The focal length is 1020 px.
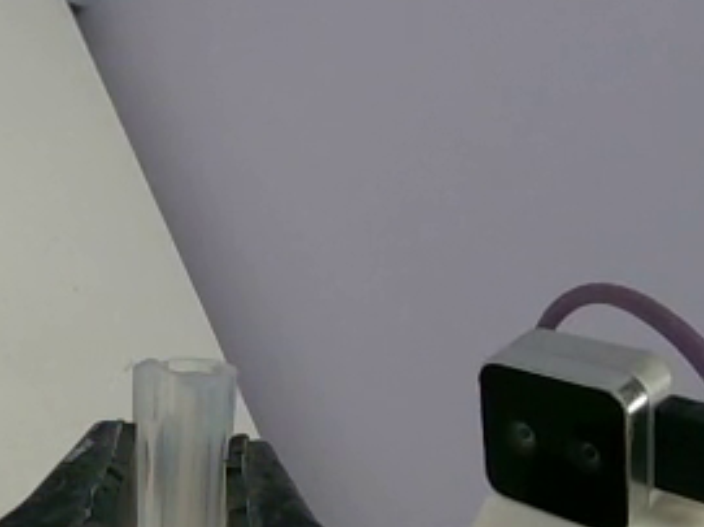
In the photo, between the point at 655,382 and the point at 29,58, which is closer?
the point at 655,382

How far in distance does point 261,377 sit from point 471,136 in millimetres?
253

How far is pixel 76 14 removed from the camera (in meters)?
0.928

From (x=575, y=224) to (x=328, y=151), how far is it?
0.660ft

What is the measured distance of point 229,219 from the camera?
85.3 cm

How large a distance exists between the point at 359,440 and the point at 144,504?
0.659 meters

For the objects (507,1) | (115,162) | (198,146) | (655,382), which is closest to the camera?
(655,382)

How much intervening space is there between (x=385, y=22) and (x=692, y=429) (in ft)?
1.982

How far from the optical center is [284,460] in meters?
0.819

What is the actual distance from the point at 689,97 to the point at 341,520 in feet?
1.291

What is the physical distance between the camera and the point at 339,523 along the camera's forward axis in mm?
797

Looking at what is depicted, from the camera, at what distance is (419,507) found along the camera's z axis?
2.527ft

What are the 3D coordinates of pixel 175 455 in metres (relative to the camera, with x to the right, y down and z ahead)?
(-0.025, 0.027, 0.141)

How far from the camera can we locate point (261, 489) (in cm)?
11.5

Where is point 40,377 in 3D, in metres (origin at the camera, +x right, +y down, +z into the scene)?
(-0.189, 0.069, 0.601)

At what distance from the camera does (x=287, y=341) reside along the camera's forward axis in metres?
0.824

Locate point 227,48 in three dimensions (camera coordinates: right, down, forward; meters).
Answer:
(-0.106, -0.179, 0.863)

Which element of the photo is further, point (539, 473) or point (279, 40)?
point (279, 40)

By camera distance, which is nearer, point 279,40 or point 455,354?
point 455,354

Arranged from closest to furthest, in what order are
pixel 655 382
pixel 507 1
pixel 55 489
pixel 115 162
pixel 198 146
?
pixel 55 489
pixel 655 382
pixel 507 1
pixel 115 162
pixel 198 146

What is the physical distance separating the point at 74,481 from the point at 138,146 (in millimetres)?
808

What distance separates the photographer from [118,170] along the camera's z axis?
2.666 ft

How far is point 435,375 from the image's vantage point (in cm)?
77.2
